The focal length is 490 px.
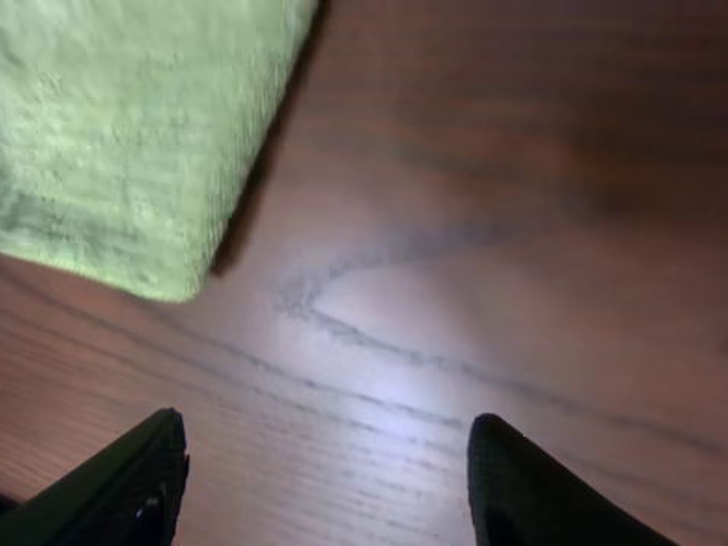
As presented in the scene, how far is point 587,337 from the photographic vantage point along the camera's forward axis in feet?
0.493

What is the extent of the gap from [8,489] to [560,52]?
1.140ft

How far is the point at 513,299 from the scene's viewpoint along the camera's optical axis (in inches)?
6.07

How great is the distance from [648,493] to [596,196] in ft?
0.301

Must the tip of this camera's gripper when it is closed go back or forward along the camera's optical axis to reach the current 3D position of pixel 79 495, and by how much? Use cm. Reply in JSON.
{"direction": "back", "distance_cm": 3.6}

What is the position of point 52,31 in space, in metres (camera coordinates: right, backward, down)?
(-0.120, -0.178, -0.093)

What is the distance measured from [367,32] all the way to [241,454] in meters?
0.168

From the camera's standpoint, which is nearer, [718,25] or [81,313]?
[718,25]

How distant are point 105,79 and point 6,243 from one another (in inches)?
3.39

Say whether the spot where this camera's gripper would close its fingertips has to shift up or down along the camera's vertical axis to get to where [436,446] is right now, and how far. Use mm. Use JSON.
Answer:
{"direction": "down", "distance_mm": 26}

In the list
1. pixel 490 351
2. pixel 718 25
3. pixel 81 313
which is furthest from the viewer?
pixel 81 313

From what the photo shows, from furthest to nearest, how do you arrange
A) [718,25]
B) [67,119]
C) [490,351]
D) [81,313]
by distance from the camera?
[81,313]
[67,119]
[490,351]
[718,25]

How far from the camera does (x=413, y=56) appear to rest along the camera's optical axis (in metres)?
0.147

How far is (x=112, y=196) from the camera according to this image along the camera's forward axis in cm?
18.7

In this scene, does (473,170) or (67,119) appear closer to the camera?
(473,170)

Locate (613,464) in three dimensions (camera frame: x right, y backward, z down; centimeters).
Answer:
(7.6, -15.6, 5.9)

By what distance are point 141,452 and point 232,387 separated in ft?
0.425

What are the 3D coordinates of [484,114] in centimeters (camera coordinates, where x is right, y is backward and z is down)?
(3.4, -14.5, -4.6)

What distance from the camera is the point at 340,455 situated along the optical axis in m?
0.188

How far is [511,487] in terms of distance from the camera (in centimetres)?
7.8

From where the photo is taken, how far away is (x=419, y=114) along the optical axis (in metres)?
0.150

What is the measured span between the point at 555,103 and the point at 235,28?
102 millimetres

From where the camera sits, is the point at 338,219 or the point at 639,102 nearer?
the point at 639,102

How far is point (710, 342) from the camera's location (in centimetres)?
14.1

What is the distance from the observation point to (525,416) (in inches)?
6.36

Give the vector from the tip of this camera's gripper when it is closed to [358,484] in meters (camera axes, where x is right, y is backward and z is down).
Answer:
(0.006, -0.094, 0.047)

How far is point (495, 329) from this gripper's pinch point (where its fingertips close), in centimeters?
8.2
